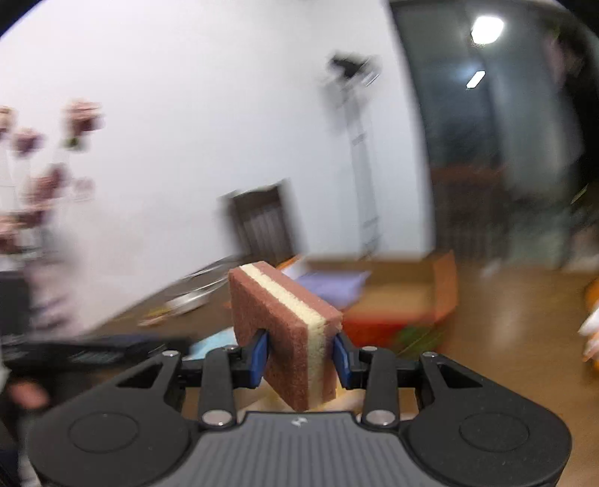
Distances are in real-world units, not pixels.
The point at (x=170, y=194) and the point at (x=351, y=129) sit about fifty-seven inches from each other.
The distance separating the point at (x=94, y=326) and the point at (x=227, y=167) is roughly thirty inches.
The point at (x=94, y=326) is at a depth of twenty-four inches.
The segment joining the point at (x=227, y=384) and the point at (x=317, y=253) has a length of sixty-five inches.
